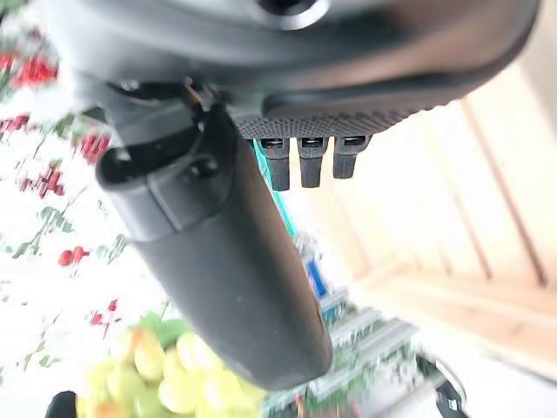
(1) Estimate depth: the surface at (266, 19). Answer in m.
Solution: 0.043 meters.
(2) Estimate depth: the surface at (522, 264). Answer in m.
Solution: 0.322 meters.
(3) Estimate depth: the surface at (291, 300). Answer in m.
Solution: 0.086 meters.
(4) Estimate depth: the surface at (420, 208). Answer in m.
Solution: 0.436 meters.
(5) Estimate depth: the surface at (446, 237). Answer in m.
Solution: 0.412 meters.
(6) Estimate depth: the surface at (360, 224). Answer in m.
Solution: 0.592 meters.
